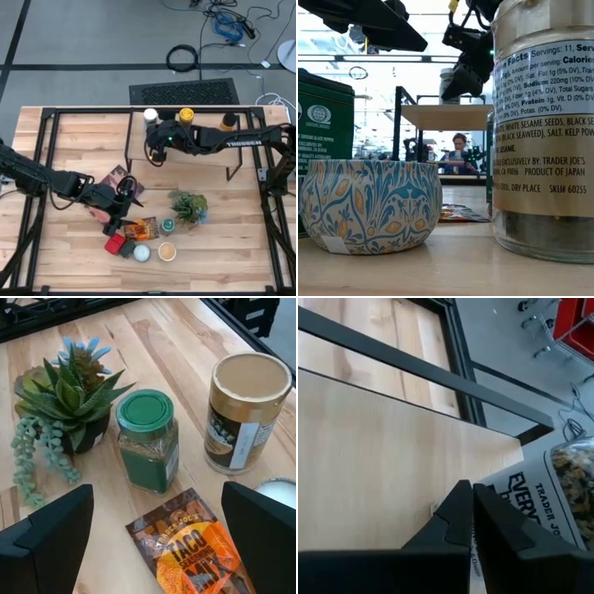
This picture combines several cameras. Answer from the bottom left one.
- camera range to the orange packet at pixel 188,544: 243 millimetres
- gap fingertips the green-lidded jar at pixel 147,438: 100 millimetres
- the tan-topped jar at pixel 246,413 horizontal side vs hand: Right
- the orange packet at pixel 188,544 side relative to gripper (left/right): Right
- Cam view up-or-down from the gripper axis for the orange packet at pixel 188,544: Down
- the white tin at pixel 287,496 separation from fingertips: 171 millimetres
